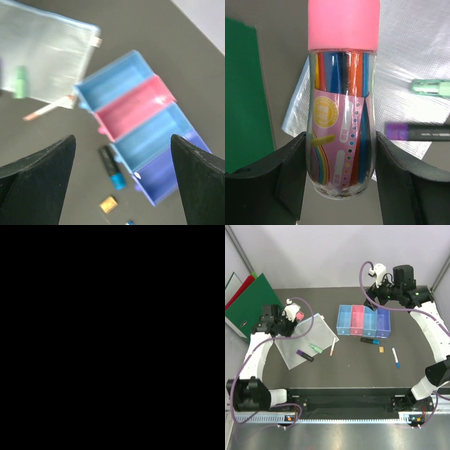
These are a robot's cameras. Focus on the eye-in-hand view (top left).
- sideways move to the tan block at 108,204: left: 4.0 centimetres
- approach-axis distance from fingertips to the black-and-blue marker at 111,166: 10.4 centimetres
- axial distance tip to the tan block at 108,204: 3.1 centimetres
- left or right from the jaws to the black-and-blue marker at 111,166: left
